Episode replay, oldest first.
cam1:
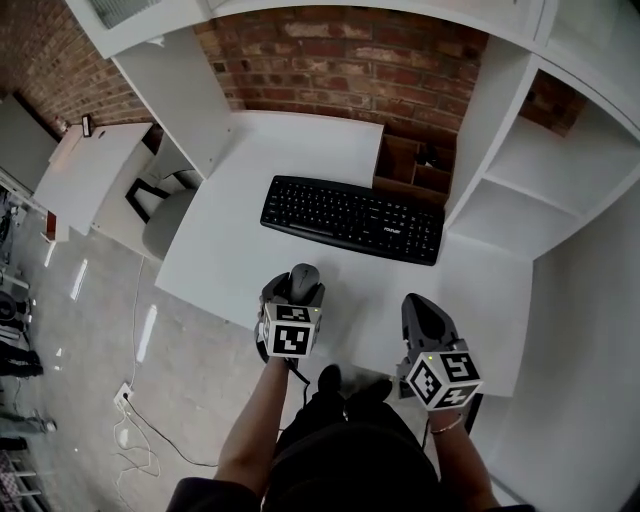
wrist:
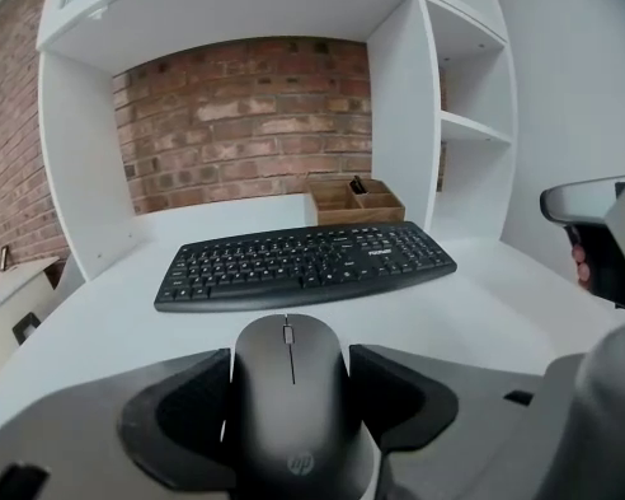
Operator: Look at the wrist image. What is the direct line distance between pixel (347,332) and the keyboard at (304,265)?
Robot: 0.11 meters
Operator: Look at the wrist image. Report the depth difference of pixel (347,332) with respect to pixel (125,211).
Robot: -0.18 meters
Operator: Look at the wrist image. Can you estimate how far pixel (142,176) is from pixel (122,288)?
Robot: 0.41 meters
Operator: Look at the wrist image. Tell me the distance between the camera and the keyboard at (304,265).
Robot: 0.26 meters
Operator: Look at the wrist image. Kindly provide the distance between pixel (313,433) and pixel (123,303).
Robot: 0.33 meters
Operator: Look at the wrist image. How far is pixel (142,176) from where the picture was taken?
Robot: 0.44 meters
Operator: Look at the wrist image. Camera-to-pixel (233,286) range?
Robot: 0.22 meters
